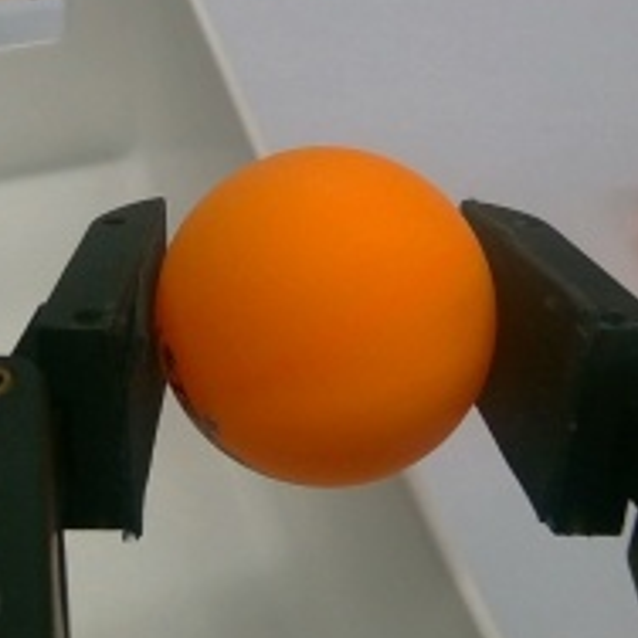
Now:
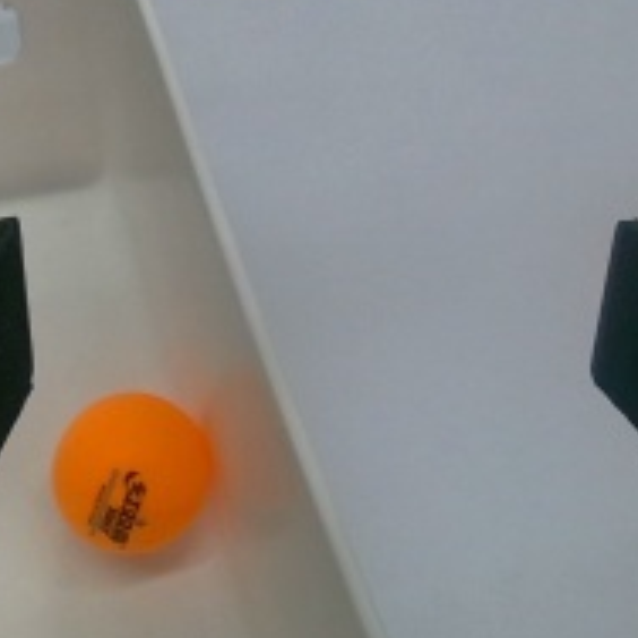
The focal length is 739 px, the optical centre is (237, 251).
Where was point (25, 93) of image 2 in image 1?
[68, 71]
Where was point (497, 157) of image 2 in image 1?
[492, 129]
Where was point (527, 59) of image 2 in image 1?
[517, 40]
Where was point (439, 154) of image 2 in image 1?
[439, 127]
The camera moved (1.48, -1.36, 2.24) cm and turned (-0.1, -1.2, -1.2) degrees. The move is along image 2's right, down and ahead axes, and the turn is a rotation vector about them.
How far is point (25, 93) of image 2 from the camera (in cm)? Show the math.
In image 1: (68, 71)
Lens distortion: small
Corrected for the turn = (68, 71) rotated by (0.1, 1.2, 1.2) degrees = (88, 67)
Parallax in x = 88 − 25 = 63 px
Pixels from centre = 88 − 237 = -149 px
Depth = (focal length × move right − pixels from centre × move ahead) ÷ parallax = (739 × 1.48 − (-149) × 2.24) ÷ 63 = (1093.72 − (-333.76)) ÷ 63 = 1427.48 ÷ 63 = 22.7 cm
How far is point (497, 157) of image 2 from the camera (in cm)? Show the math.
In image 1: (492, 129)
Lens distortion: small
Corrected for the turn = (492, 129) rotated by (0.1, 1.2, 1.2) degrees = (512, 132)
Parallax in y = 132 − 157 = -25 px
Pixels from centre = 132 − 251 = -119 px
Depth = (focal length × move down − pixels from centre × move ahead) ÷ parallax = (739 × (-1.36) − (-119) × 2.24) ÷ (-25) = (-1005.04 − (-266.56)) ÷ (-25) = -738.48 ÷ (-25) = 29.5 cm
